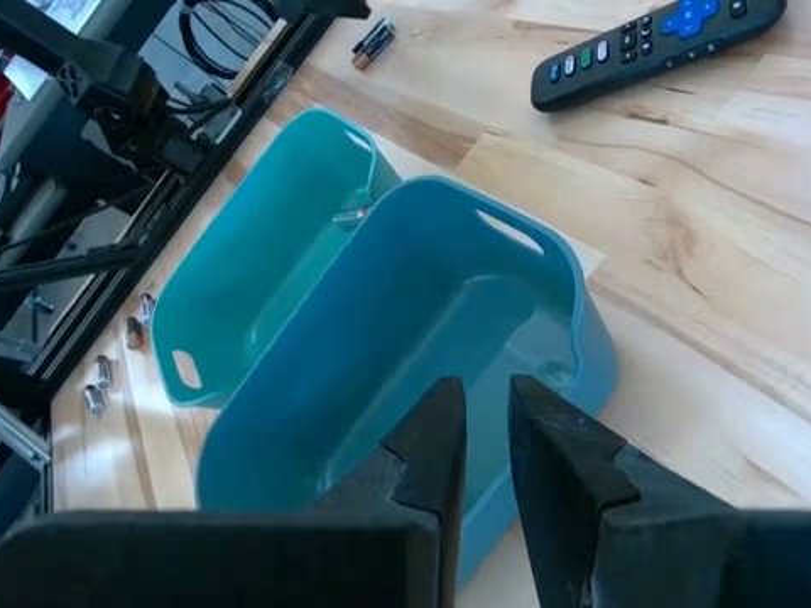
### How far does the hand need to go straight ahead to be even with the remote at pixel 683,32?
Close to 23.2 cm.

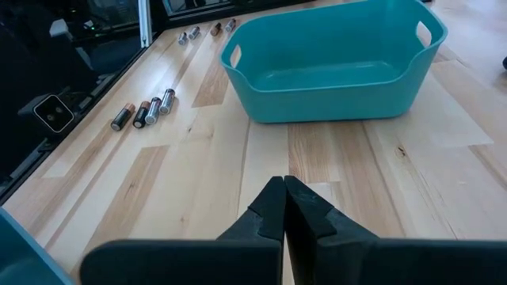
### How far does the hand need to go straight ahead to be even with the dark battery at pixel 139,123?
Close to 23.5 cm.

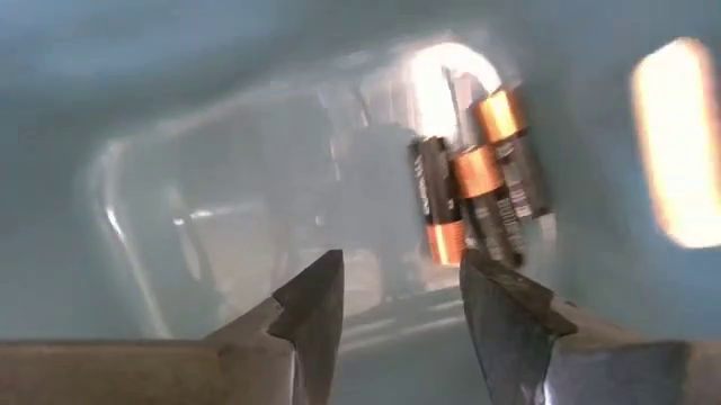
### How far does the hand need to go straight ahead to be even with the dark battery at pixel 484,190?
Close to 2.8 cm.

